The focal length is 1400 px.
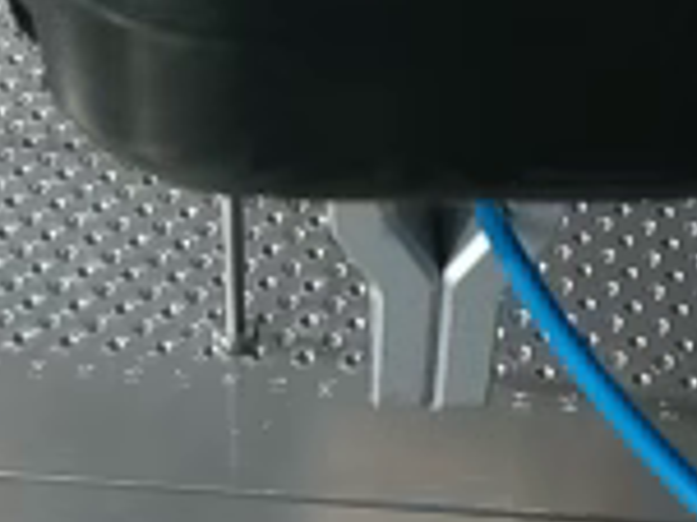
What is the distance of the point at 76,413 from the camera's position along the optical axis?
561mm

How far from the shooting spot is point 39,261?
0.617 metres

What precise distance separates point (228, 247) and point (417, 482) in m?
0.119

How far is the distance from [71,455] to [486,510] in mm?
164

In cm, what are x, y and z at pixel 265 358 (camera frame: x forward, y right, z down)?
(58.6, -3.5, 4.1)

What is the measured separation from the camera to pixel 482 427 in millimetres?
566

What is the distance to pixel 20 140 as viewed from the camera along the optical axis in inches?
26.38

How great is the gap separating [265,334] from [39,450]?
0.352ft

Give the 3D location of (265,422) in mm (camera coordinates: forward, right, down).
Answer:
(563, -34, 65)

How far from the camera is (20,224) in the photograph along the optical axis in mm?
632

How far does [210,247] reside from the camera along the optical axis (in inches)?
24.65

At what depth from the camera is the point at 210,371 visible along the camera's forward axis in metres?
0.578

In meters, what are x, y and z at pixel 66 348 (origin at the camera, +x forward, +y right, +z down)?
(0.583, -0.118, 0.037)

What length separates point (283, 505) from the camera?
0.537m

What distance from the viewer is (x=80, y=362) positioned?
579 millimetres
